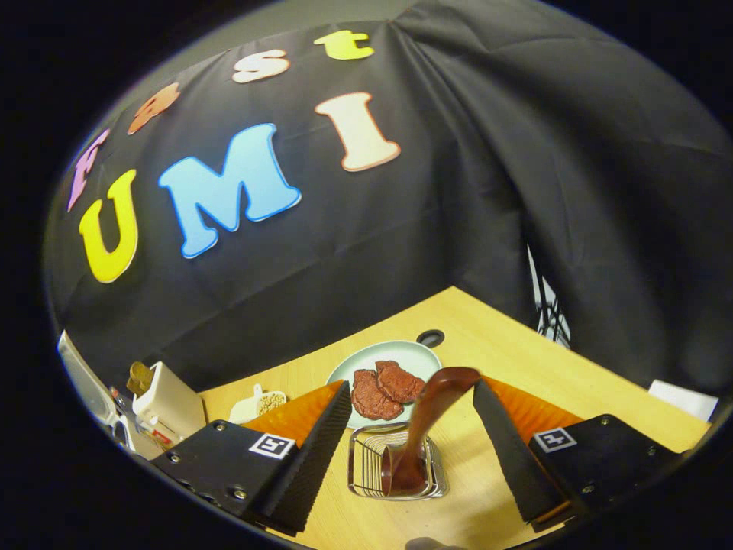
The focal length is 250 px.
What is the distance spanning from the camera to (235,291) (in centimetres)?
57.4

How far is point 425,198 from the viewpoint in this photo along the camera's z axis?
0.613m

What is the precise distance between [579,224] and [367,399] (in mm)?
614

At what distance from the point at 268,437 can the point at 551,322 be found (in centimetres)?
97.0

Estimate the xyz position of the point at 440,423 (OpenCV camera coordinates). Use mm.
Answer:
(87, 220, 255)

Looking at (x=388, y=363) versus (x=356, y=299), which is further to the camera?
(x=356, y=299)

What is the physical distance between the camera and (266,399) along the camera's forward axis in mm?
406

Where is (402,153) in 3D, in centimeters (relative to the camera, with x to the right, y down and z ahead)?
(8.2, -37.5, 58.8)

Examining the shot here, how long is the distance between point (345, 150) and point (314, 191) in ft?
0.485

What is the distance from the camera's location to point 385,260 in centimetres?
63.6

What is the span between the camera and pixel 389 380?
1.133 ft

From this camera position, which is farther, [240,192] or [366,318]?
[366,318]

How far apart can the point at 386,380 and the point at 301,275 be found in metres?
0.372

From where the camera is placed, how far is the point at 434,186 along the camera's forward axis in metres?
0.607

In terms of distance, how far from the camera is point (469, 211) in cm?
61.4

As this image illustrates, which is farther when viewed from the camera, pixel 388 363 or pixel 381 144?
pixel 381 144

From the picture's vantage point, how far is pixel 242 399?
0.441 m

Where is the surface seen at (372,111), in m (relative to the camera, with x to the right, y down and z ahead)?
(-0.007, -0.529, 0.558)

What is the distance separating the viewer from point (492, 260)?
2.069 ft

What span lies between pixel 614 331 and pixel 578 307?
139 millimetres

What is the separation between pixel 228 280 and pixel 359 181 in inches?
17.30
